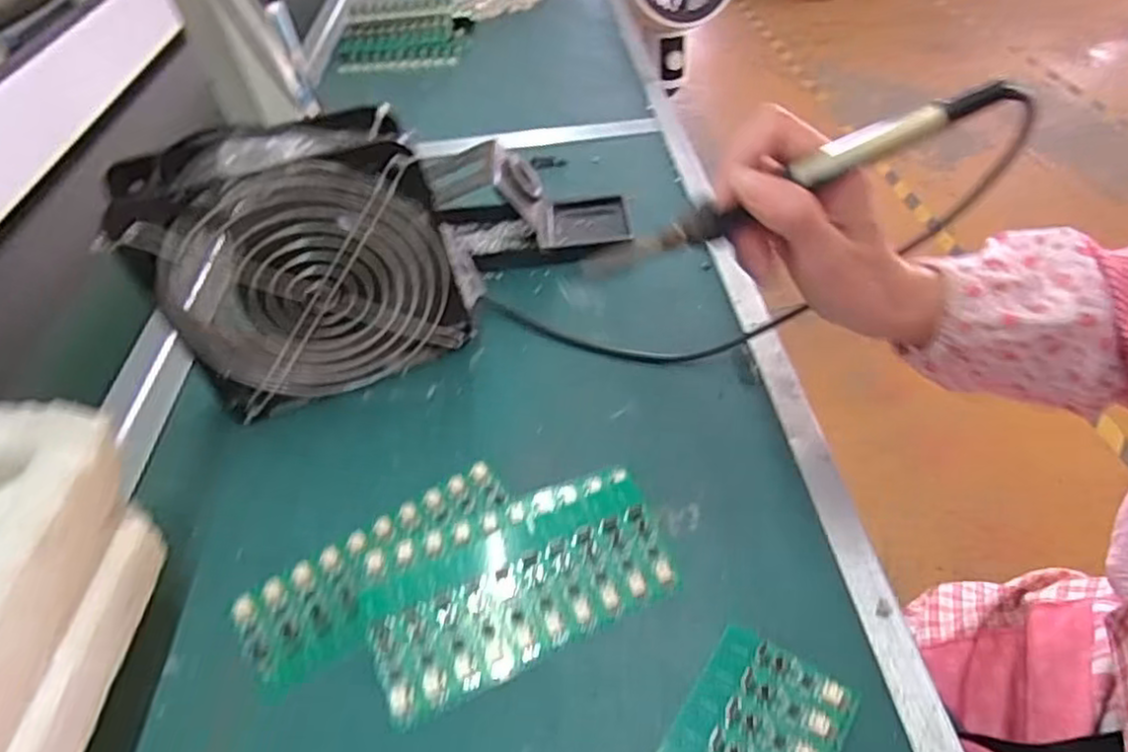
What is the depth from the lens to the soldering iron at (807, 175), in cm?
30.3
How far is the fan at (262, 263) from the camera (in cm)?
39.9
